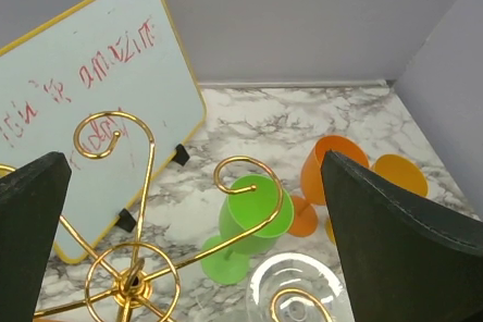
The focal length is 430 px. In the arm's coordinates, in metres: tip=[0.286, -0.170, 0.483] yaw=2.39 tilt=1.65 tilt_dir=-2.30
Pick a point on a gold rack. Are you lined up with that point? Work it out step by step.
Gold rack: pixel (132, 286)
Going straight down, the gripper lands at: (139, 311)
Gap right in the image ~ -0.007 m
Gap up in the image ~ 0.012 m
Image right, in the arm's axes = (cos(yaw), sin(yaw)) = (cos(2.39), sin(2.39)) = (-0.731, 0.683)
Image up, in the arm's axes = (-sin(yaw), cos(yaw)) = (-0.683, -0.731)
Move = gap right * image right + gap up * image up = -0.007 * (-0.731, 0.683) + 0.012 * (-0.683, -0.731) = (-0.003, -0.014) m
Target = tip + move = (0.286, -0.170) + (-0.003, -0.014) = (0.283, -0.184) m
Length of the move = sqrt((-0.003)**2 + (-0.014)**2) = 0.014 m
Lined up (within 0.02 m)? 0.014 < 0.02, so yes
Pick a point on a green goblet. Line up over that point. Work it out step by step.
Green goblet: pixel (244, 210)
Going straight down, the gripper lands at: (139, 311)
Gap right in the image ~ 0.130 m
Gap up in the image ~ 0.190 m
Image right, in the arm's axes = (cos(yaw), sin(yaw)) = (cos(2.39), sin(2.39)) = (-0.731, 0.683)
Image up, in the arm's axes = (-sin(yaw), cos(yaw)) = (-0.683, -0.731)
Move = gap right * image right + gap up * image up = 0.130 * (-0.731, 0.683) + 0.190 * (-0.683, -0.731) = (-0.225, -0.050) m
Target = tip + move = (0.286, -0.170) + (-0.225, -0.050) = (0.061, -0.220) m
Length of the move = sqrt((-0.225)**2 + (-0.050)**2) = 0.230 m
Lined up before the move (within 0.02 m)? 0.230 >= 0.02, so no
